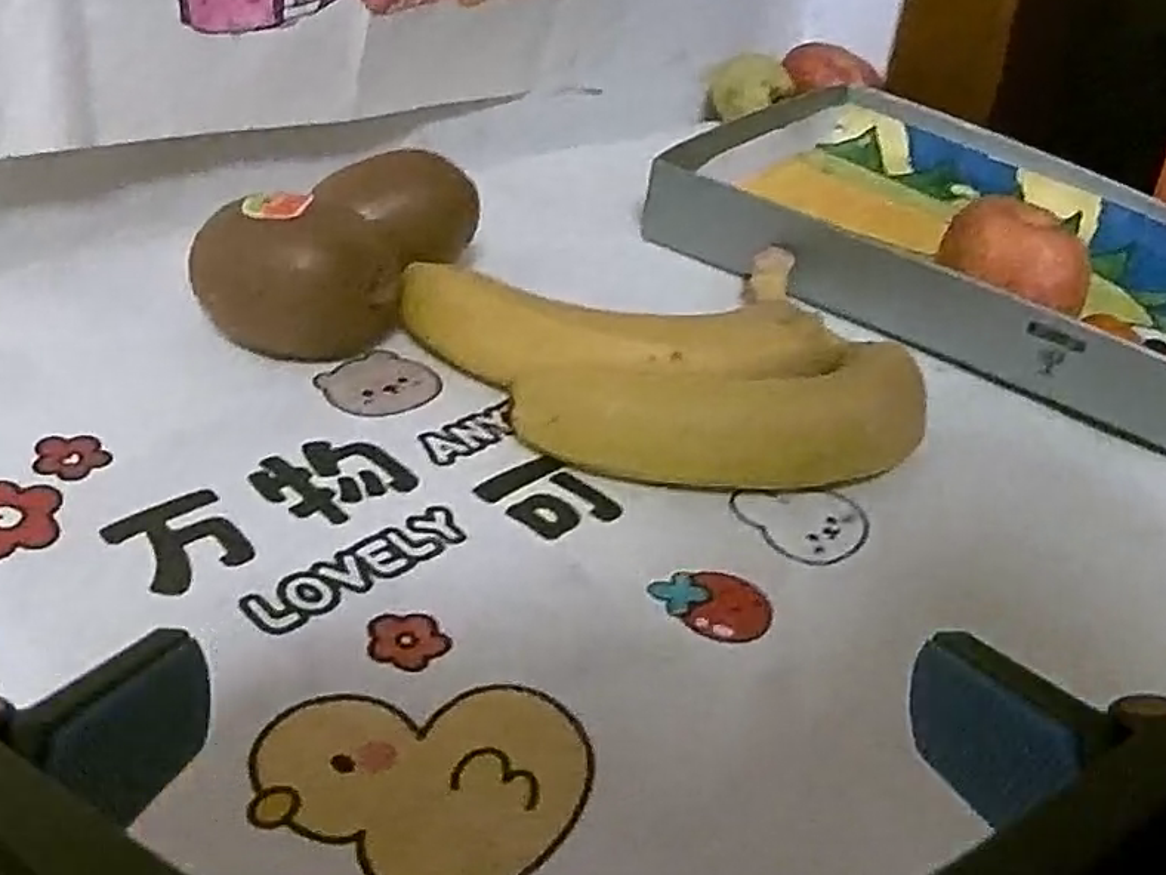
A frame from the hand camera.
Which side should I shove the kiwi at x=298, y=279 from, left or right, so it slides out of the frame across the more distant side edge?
left
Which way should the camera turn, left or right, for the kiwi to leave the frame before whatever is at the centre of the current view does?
right
